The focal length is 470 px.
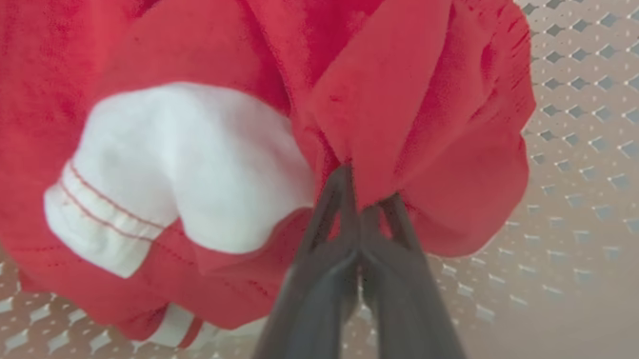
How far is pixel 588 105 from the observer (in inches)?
8.00

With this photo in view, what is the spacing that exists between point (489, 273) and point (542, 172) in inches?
2.71

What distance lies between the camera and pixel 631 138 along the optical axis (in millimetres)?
181

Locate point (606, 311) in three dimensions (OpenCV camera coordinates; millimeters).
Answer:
(95, 45, 150)

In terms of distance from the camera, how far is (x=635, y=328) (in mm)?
138

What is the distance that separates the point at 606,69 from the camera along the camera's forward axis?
0.192 m

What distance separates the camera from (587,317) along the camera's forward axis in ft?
0.492

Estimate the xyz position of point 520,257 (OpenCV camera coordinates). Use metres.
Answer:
(0.084, 0.033, 0.192)

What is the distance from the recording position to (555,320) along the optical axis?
0.503 ft

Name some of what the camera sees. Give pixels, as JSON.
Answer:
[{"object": "white cuff", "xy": [175, 154]}]

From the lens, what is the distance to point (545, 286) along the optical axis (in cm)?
17.1

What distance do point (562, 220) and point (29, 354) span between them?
0.203 meters

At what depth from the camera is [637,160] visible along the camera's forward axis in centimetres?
17.7
